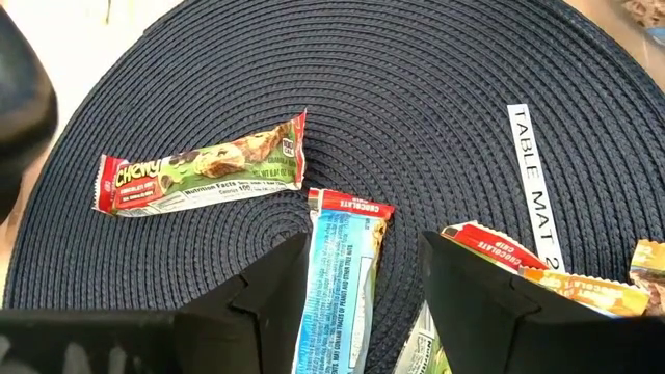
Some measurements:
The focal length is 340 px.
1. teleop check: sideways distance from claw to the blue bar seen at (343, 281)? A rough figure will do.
Close to 6 mm left.
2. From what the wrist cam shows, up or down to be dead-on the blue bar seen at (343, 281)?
Head down to aim at the blue bar seen at (343, 281).
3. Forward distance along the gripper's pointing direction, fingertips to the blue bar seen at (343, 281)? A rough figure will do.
Roughly 29 mm ahead of the tips.
